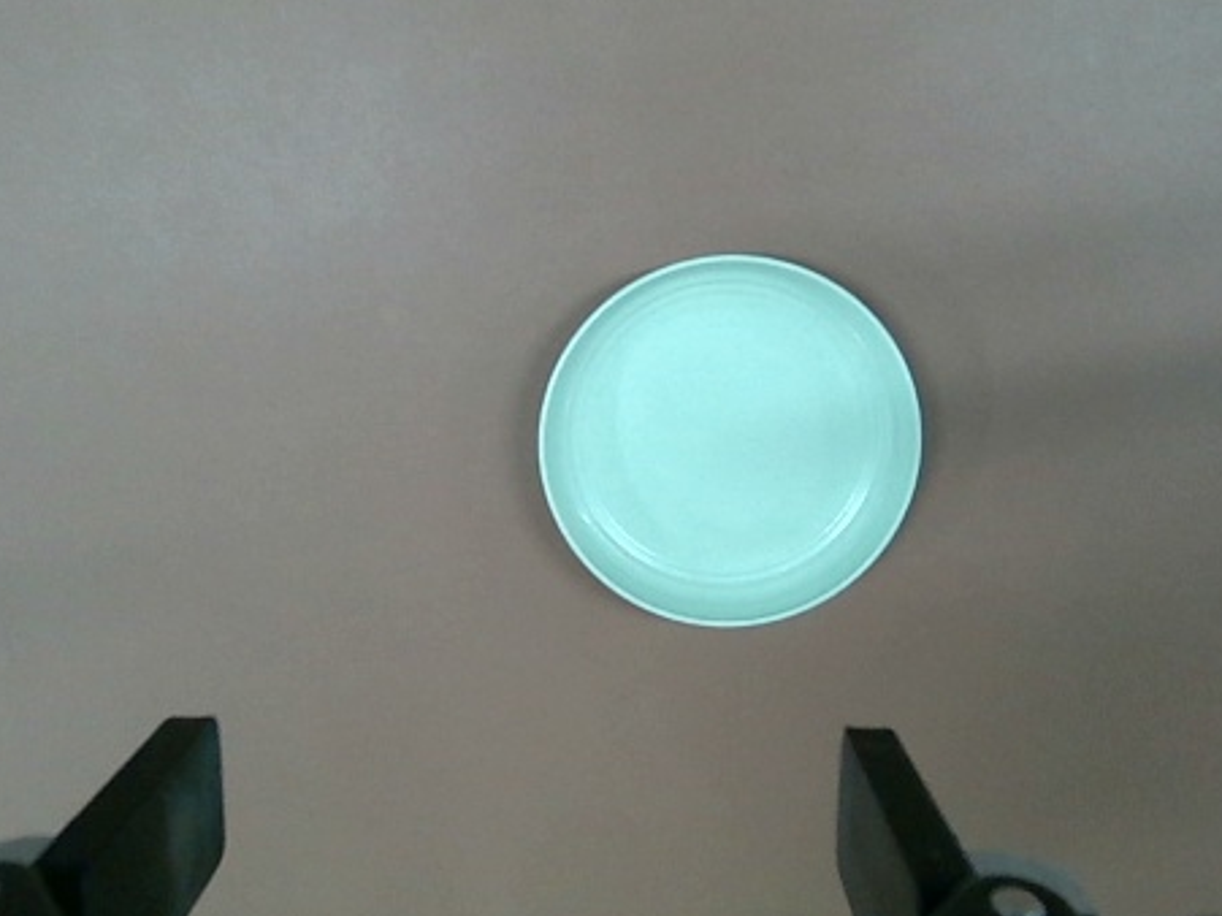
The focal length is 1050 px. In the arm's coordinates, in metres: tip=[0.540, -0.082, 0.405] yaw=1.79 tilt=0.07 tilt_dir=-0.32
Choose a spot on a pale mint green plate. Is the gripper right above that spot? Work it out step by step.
Pale mint green plate: pixel (732, 413)
Going straight down, the gripper lands at: (607, 388)
Error right in the image: about 0.067 m
Error up in the image: about -0.015 m
Image right, in the arm's axes = (cos(yaw), sin(yaw)) = (cos(1.79), sin(1.79)) = (-0.217, 0.976)
Image up, in the arm's axes = (-sin(yaw), cos(yaw)) = (-0.976, -0.217)
Move = error right * image right + error up * image up = 0.067 * (-0.217, 0.976) + (-0.015) * (-0.976, -0.217) = (0.000, 0.069) m
New position = tip + move = (0.540, -0.082) + (0.000, 0.069) = (0.540, -0.013) m
Distance to move = sqrt(0.000^2 + 0.069^2) = 0.069 m
Lined up (within 0.02 m)? 0.069 >= 0.02, so no
